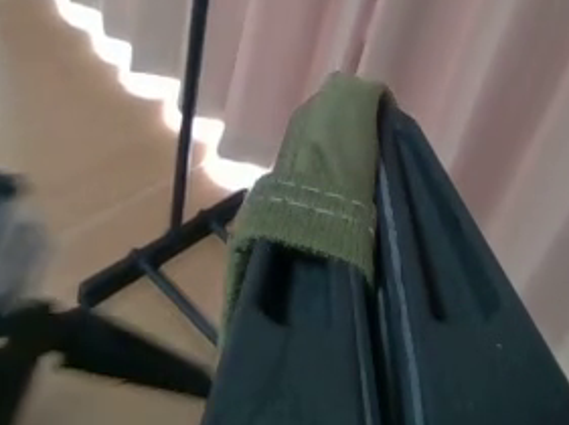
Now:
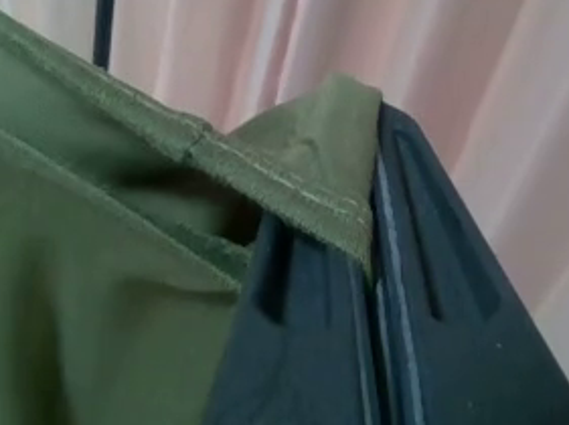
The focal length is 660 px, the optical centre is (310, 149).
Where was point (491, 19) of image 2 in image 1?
out of view
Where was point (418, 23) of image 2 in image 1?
out of view
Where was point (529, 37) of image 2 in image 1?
out of view
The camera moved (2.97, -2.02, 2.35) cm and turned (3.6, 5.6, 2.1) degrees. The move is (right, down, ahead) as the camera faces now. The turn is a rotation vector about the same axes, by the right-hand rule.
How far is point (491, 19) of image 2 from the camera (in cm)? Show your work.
In image 1: out of view, so can't triangulate
Estimated depth ~ 80.4 cm
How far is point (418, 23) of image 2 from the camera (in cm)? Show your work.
In image 1: out of view, so can't triangulate
Estimated depth ~ 83.6 cm
